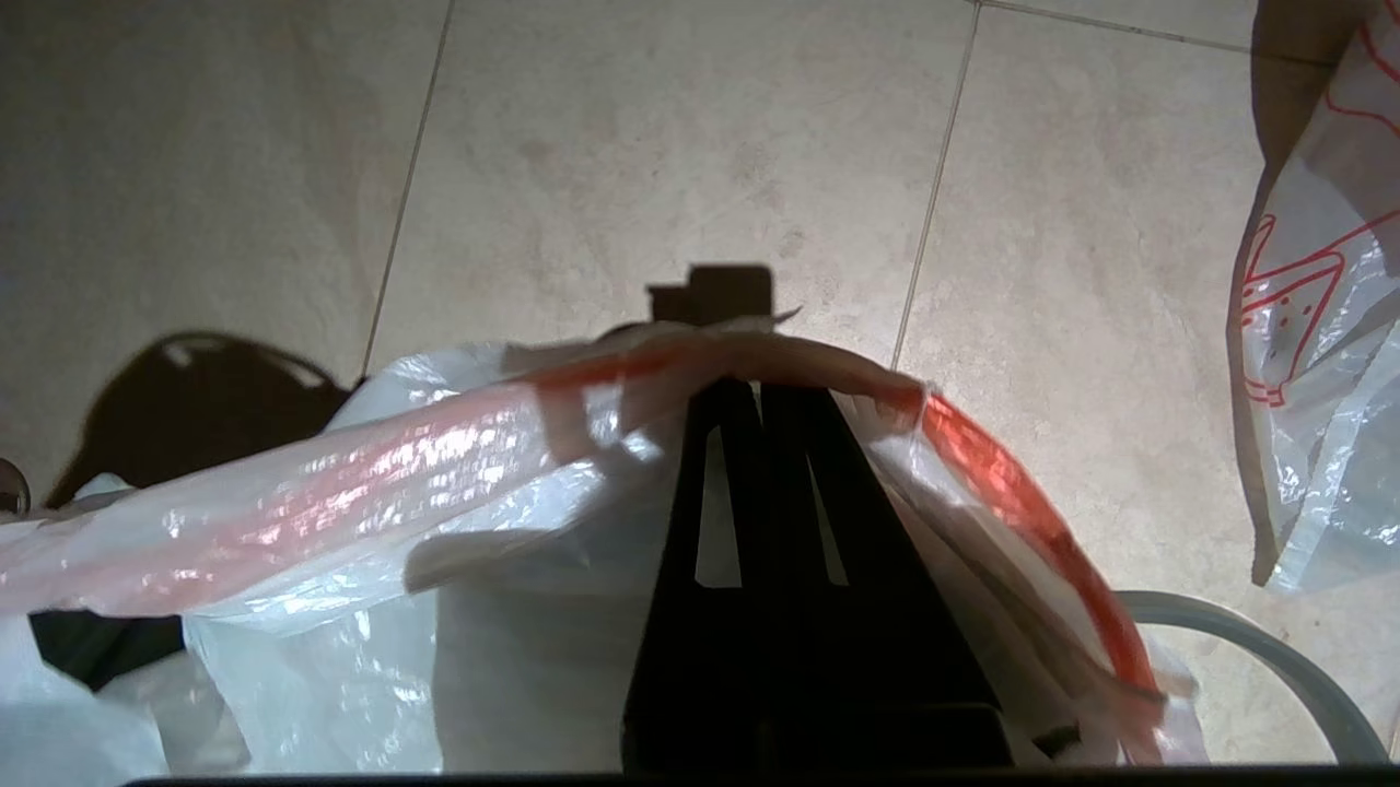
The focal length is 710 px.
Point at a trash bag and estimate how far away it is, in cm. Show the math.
Pixel: (1319, 288)
Edge pixels: (1317, 107), (1317, 587)
Span in pixels = 587 − 107 = 480 px
True span ≈ 24.6 cm
Depth = focal length × true span ÷ span in pixels = 710 × 24.6 ÷ 480 = 36.4 cm
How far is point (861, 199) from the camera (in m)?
0.40
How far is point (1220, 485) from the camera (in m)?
0.38
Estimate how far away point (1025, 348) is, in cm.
39.2
